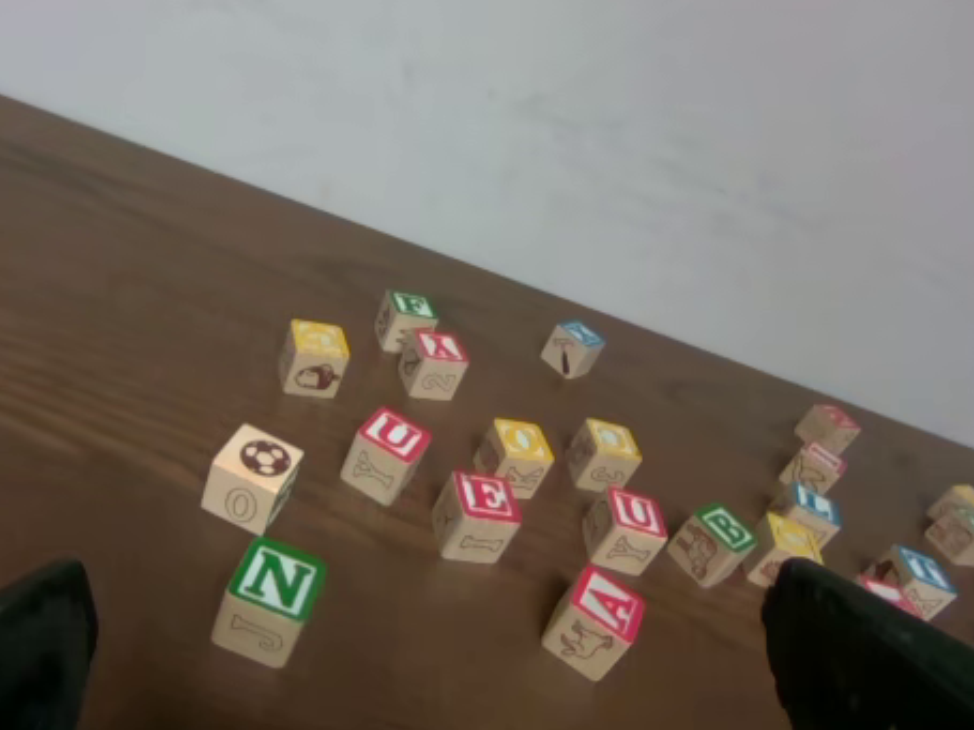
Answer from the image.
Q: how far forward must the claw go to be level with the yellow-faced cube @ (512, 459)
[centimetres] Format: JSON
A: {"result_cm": 23.4}
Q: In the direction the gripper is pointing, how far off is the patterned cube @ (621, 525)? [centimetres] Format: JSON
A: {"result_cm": 20.5}
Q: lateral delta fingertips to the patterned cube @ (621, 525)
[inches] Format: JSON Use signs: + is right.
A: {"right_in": 3.9}
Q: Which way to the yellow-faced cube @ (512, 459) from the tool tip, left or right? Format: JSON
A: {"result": "right"}
